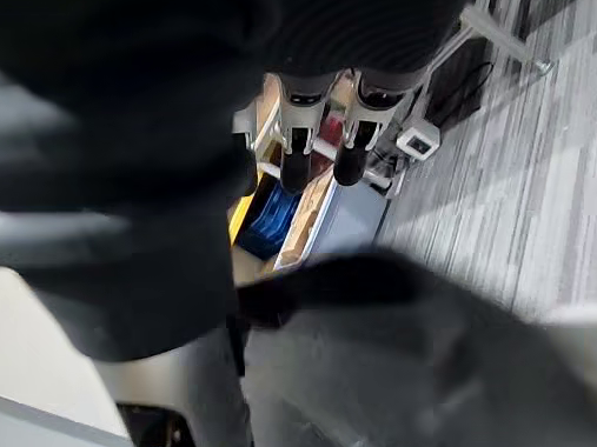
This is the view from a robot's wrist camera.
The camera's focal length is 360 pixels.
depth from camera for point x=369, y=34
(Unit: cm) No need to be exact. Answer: 6 cm
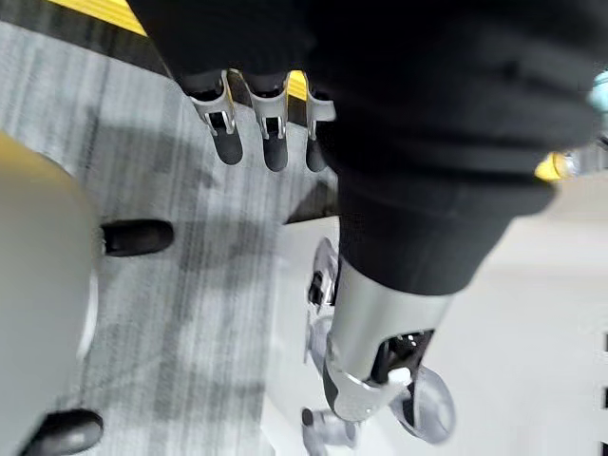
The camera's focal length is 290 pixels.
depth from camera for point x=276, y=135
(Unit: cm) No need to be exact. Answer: 16 cm
